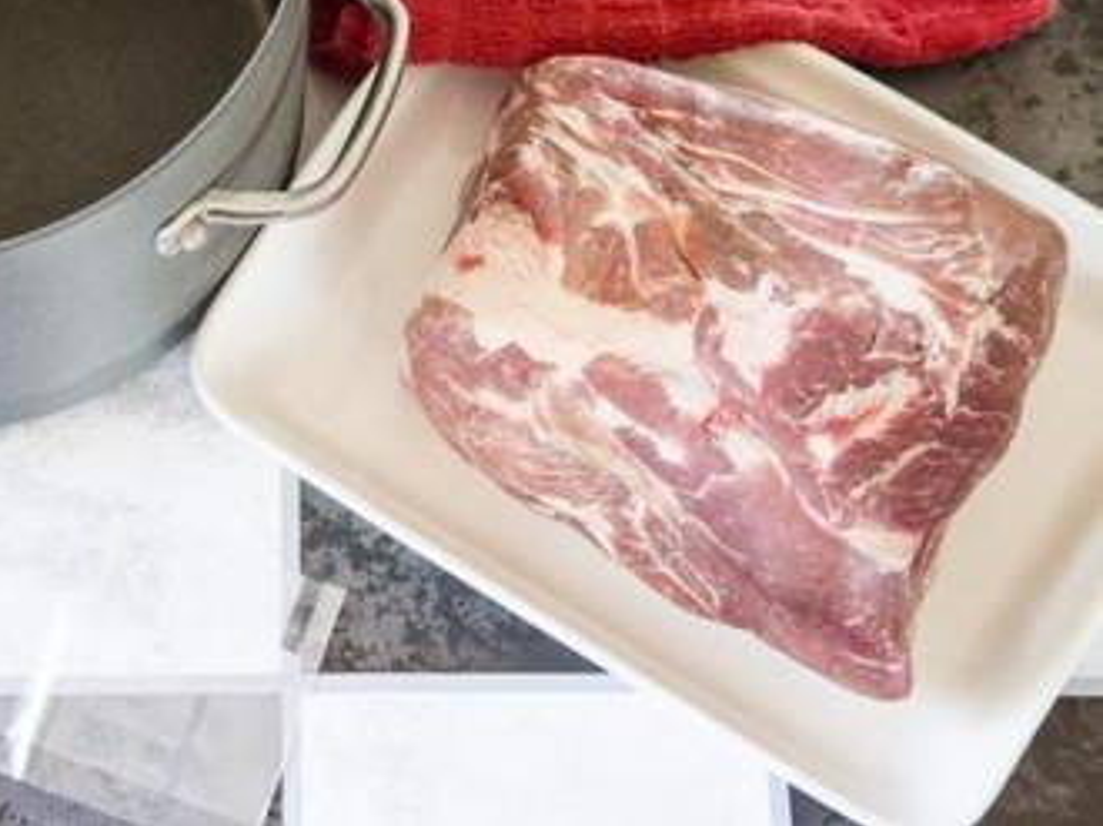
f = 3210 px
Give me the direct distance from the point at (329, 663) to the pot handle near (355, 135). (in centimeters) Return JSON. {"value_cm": 20.2}
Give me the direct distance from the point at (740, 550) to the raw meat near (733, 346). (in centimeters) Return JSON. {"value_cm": 6.7}
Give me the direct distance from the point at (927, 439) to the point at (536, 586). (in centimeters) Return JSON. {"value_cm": 14.1}
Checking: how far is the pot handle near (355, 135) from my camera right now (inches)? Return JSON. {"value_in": 38.8}
